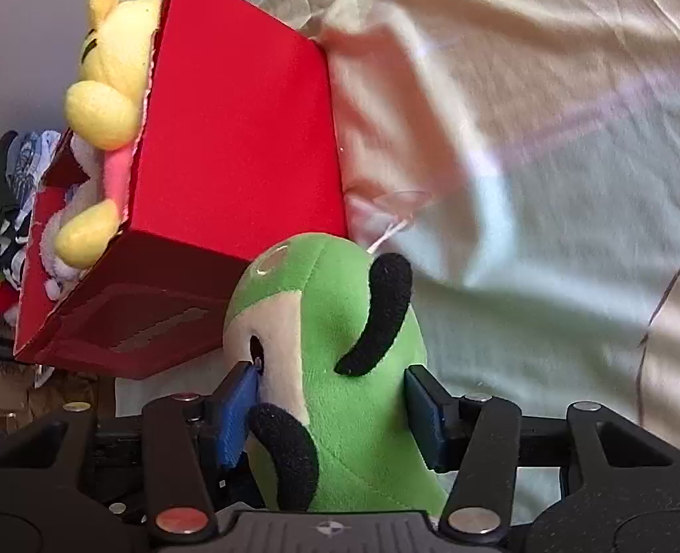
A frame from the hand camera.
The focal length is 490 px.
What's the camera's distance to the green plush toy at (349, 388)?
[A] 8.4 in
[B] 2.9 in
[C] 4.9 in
C
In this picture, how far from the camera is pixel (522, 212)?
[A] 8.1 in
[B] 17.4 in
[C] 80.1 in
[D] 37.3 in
A
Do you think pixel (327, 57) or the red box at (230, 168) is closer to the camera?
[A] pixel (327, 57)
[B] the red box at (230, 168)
B
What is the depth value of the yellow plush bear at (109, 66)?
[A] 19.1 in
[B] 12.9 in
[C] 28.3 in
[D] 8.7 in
D
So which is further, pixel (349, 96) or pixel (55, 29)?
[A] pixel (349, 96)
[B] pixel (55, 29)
B
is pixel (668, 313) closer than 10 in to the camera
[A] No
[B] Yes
B
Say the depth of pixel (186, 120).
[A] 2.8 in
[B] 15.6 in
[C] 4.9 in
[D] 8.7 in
D
